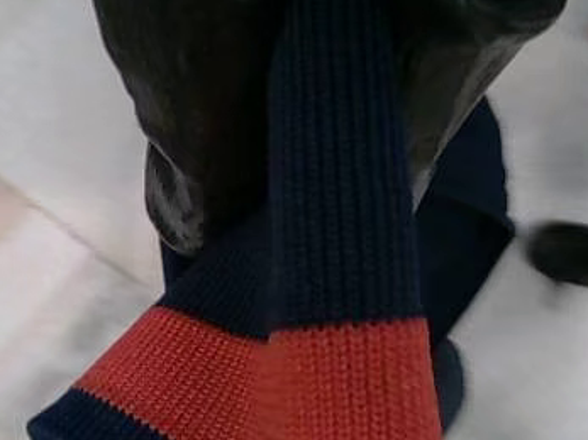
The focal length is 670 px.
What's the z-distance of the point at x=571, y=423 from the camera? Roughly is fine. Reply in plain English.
Roughly 785 mm.

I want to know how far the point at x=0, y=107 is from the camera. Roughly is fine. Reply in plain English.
I'd estimate 914 mm.

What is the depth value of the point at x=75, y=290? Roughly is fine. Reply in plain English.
Maybe 884 mm.

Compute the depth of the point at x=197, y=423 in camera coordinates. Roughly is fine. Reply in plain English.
The depth is 71 mm.

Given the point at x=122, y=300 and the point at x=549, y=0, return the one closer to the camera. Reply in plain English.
It looks like the point at x=549, y=0 is nearer.

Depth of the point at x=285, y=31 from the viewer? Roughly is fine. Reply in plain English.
The depth is 59 mm.

